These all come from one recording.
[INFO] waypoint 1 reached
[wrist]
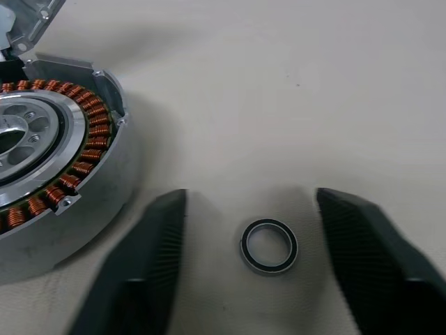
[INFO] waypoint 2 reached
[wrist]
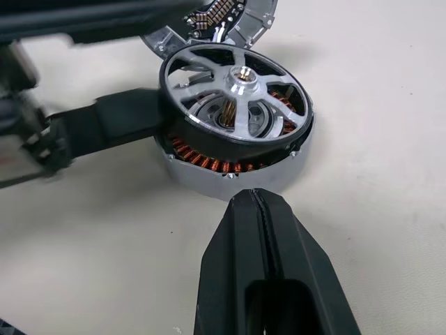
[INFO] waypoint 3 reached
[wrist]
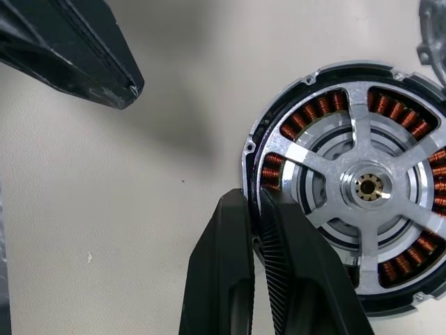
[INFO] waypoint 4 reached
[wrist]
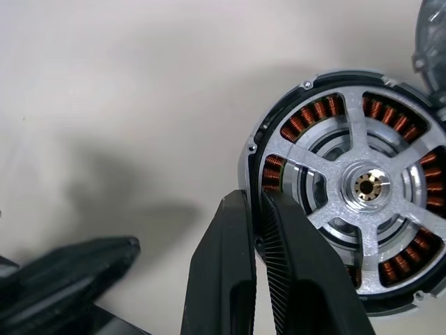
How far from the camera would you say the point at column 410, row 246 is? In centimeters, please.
9.4 centimeters.
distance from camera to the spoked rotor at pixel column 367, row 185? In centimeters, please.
9.2 centimeters.
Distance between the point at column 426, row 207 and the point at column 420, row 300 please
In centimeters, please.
3.1 centimeters.
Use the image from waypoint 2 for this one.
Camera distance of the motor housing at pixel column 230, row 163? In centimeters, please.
13.4 centimeters.
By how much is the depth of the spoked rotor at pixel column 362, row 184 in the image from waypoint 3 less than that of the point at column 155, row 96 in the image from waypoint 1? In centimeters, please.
5.3 centimeters.
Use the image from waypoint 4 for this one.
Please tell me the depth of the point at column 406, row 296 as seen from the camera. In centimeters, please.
8.9 centimeters.
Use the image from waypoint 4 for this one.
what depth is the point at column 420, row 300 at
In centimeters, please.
8.8 centimeters.
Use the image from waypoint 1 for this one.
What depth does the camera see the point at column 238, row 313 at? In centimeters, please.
8.7 centimeters.
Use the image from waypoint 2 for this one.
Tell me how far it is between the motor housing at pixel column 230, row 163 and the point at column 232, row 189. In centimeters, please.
1.3 centimeters.
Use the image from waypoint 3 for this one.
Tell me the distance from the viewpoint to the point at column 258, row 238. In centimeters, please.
9.7 centimeters.
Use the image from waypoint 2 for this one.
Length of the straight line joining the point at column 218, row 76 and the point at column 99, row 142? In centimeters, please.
7.1 centimeters.
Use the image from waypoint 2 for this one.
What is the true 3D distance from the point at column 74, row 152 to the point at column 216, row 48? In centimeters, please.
9.5 centimeters.
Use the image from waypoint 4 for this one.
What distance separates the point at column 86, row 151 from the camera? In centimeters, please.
19.4 centimeters.
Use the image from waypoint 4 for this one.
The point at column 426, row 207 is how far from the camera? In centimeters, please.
9.7 centimeters.
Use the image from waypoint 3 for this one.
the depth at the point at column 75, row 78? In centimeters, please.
6.7 centimeters.
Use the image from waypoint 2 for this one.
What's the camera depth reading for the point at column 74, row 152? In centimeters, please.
12.5 centimeters.
